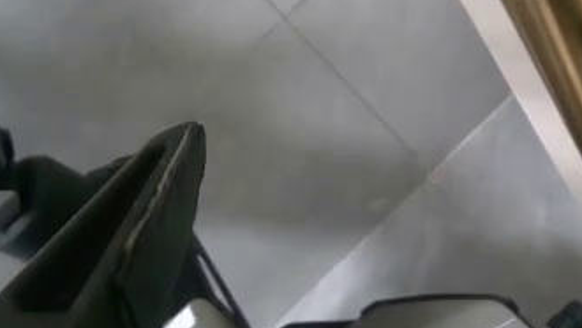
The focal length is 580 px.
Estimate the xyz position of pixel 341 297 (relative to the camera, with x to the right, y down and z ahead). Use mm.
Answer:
(84, 217, 948)

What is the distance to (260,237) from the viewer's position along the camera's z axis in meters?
0.83

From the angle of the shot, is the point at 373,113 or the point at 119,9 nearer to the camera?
the point at 119,9

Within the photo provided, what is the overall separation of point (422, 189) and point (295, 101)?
0.29m

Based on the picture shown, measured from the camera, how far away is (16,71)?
1.940ft

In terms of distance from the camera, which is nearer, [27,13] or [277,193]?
[27,13]

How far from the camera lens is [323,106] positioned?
72.7 centimetres

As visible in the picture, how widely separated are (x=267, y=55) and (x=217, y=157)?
149mm

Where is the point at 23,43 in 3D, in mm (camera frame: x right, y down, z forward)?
(-240, -111, 576)

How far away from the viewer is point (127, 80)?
2.072 ft

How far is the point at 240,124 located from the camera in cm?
71.0

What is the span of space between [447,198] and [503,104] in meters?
0.17

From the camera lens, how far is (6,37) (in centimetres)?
56.9

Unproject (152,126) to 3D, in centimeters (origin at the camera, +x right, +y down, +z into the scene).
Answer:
(-14.9, -4.3, 67.7)

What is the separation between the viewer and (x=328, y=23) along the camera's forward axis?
2.143 ft

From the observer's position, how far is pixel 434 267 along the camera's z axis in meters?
0.86

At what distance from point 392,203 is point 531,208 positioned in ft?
0.68

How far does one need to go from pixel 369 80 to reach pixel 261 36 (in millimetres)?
157

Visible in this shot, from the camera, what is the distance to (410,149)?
81.7 centimetres

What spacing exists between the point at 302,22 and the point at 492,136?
1.276ft
